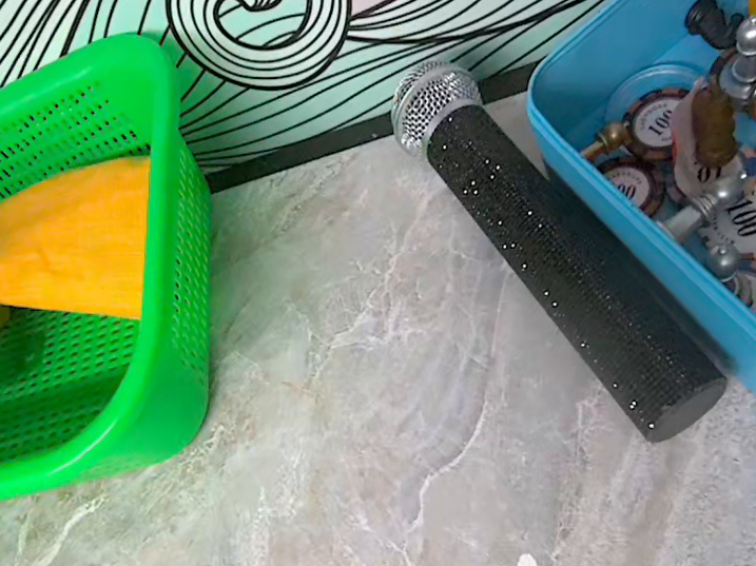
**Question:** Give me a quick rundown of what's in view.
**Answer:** A sparkly black microphone with a silver mesh head lies on a grey marbled surface. To its left is a green perforated basket with something orange in it, and to its right is a blue bin holding poker chips and assorted small pieces. Behind them is a pale green patterned surface with black swirling lines.

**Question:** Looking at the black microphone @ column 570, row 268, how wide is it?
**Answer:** Approximately 4.1 centimeters.

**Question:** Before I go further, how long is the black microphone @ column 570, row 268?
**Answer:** Approximately 21.5 centimeters.

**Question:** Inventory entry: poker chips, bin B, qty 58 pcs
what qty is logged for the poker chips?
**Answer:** 58 pcs

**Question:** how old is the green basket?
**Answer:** Can't tell from the photo.

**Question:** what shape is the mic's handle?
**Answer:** It's a long, straight cylinder with a flat end.

